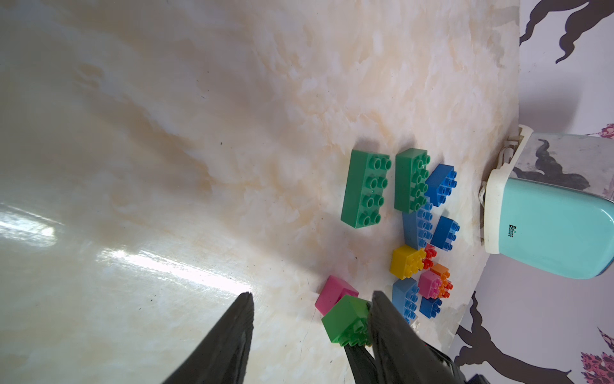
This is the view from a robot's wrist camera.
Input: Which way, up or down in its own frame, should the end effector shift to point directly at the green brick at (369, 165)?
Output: up
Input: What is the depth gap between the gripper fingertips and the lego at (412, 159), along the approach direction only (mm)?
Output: 145
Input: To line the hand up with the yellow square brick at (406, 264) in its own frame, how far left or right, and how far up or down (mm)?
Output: 123 right; 118 down
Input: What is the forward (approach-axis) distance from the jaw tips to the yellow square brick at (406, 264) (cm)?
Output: 13.6
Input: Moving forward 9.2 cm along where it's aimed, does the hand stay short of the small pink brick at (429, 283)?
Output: Yes
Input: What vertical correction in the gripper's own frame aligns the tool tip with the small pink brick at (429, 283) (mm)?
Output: 203 down
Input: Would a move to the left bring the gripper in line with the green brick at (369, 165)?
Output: No
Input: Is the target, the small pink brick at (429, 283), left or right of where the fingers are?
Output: right
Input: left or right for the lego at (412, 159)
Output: right
